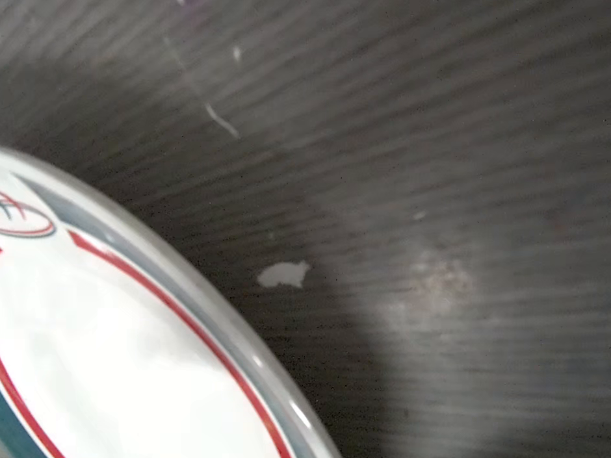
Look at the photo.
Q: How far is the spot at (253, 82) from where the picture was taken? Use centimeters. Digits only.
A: 7.3
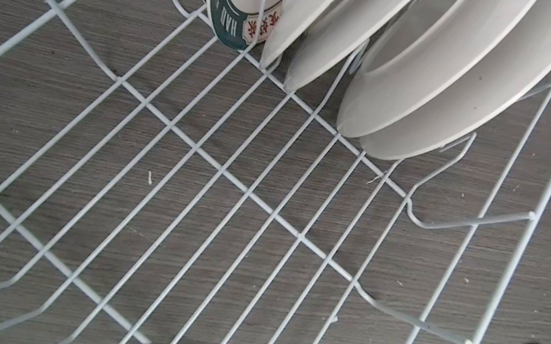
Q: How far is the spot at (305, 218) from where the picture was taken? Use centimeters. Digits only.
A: 29.8
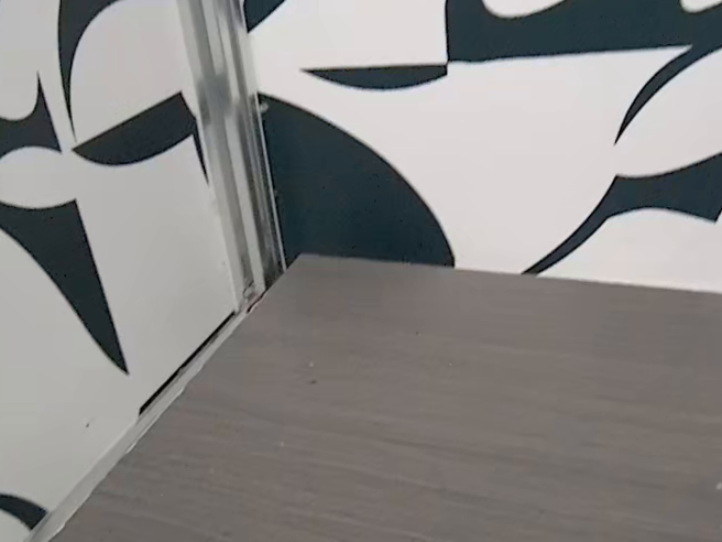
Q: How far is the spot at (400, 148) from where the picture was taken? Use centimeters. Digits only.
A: 52.4
